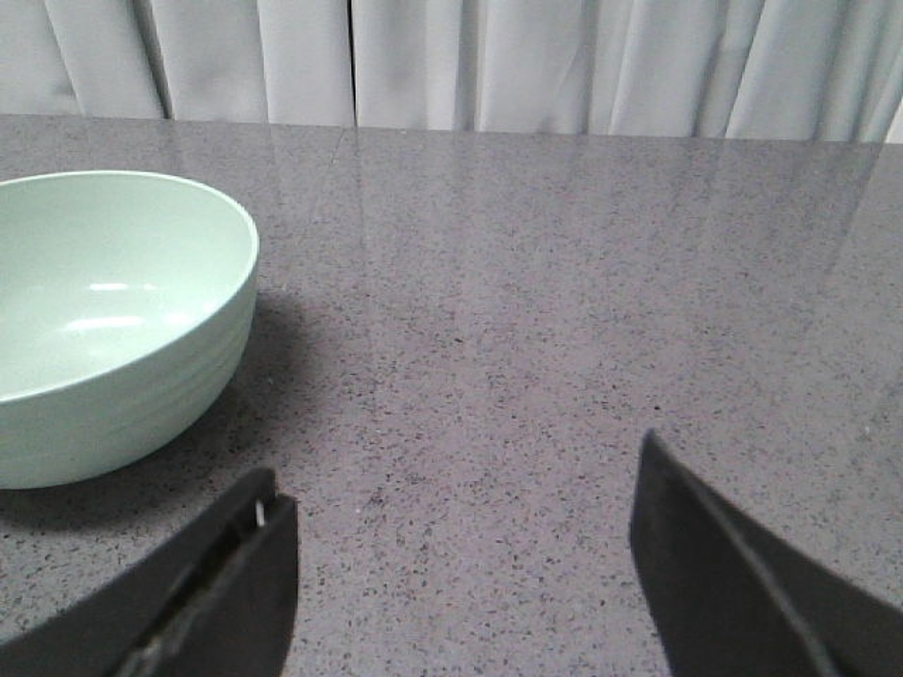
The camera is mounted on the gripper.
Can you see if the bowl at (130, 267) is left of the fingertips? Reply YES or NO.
YES
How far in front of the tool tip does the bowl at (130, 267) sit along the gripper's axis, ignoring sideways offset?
30.8 cm
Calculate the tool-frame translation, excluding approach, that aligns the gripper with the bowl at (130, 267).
left: 19.7 cm, down: 4.6 cm
